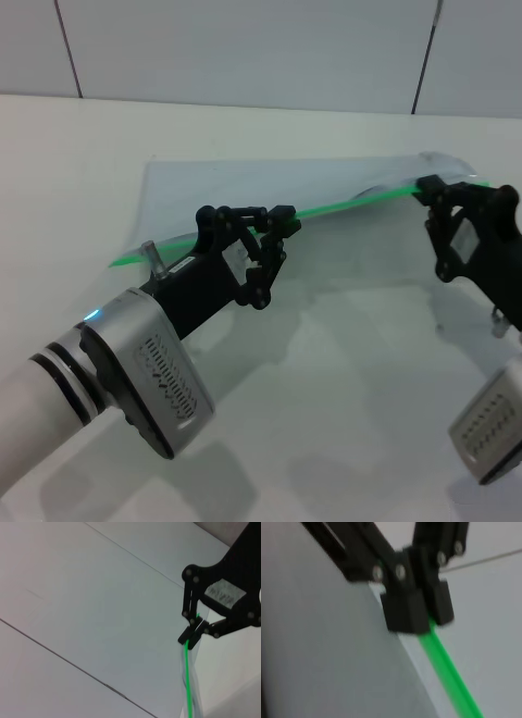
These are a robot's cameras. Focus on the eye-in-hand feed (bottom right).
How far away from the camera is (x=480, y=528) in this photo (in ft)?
1.73

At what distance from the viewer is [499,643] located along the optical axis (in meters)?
0.46

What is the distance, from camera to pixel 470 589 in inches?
19.47

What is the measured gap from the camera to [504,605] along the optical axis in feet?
1.58

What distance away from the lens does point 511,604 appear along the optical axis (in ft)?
1.57

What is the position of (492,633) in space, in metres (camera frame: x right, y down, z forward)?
(0.091, 0.012, 0.468)

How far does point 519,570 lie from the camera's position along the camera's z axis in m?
0.50

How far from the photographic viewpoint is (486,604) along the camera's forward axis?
484 mm

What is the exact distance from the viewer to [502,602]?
1.581 feet

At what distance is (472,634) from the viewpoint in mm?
471
